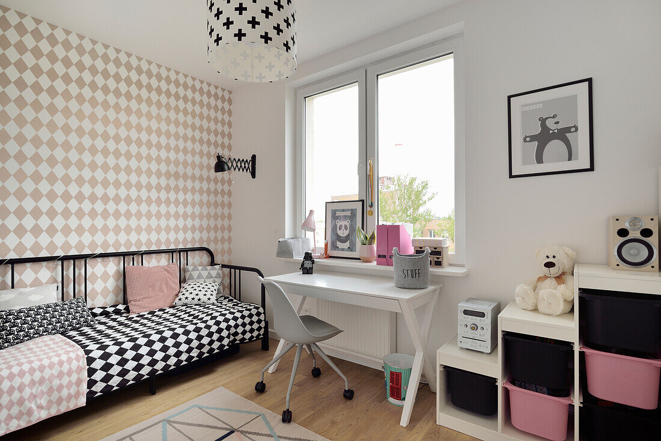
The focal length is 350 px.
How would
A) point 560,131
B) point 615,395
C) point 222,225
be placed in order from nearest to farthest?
point 615,395
point 560,131
point 222,225

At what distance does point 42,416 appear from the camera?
71.9 inches

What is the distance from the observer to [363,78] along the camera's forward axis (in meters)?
2.98

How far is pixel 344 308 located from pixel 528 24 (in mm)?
2308

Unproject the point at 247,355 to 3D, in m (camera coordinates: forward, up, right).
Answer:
(3.04, -1.17, -0.71)

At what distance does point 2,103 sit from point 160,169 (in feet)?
3.82

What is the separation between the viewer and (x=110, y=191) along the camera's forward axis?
300 centimetres

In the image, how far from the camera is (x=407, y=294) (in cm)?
208

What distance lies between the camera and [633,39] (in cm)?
182

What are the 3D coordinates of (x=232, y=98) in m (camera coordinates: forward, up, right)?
(3.98, 1.38, -1.11)

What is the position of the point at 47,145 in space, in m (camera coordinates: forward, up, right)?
(2.64, 0.56, -2.13)

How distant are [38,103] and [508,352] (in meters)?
3.55

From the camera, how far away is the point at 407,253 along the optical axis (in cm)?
256

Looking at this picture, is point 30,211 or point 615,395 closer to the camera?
point 615,395

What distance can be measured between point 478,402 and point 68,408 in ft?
7.35

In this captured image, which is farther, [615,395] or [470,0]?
[470,0]

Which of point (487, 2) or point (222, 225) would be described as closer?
point (487, 2)

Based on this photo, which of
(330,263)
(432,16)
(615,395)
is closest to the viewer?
(615,395)

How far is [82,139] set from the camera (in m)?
2.83

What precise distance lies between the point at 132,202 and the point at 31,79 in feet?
3.68

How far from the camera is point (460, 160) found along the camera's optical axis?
8.05 ft

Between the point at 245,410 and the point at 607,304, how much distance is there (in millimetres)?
2002

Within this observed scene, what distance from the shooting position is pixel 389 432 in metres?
1.93
